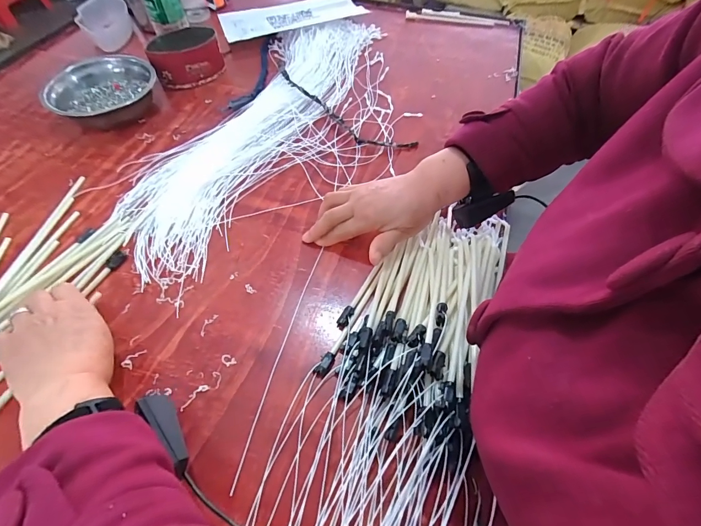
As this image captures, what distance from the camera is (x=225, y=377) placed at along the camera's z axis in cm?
34.8

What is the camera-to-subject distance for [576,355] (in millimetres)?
175

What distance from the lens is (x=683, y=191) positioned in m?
0.171

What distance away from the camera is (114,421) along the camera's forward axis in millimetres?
234

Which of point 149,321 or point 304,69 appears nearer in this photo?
point 149,321

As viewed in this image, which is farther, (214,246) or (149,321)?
(214,246)

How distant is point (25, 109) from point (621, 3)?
2577 mm

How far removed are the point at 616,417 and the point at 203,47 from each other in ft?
2.377

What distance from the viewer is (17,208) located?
18.07 inches

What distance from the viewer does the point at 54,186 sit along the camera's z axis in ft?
1.577

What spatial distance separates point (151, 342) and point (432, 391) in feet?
0.948

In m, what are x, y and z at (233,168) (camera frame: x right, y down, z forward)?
(-0.166, -0.134, 0.497)

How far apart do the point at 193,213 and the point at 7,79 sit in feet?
1.733

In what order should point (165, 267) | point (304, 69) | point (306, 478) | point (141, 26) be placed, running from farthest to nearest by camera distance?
point (141, 26) > point (304, 69) > point (165, 267) > point (306, 478)

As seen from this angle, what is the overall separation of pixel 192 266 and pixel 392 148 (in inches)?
13.02

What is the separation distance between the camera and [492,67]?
674mm

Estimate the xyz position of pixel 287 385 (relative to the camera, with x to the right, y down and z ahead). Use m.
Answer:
(-0.062, 0.121, 0.344)

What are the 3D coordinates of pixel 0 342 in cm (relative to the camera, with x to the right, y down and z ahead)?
(-32.0, 7.3, 31.9)

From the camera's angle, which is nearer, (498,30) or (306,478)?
(306,478)

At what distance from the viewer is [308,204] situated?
0.474 m

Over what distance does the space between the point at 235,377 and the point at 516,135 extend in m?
0.380

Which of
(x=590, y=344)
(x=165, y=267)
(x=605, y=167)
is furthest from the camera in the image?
(x=165, y=267)

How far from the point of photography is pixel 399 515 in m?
0.276
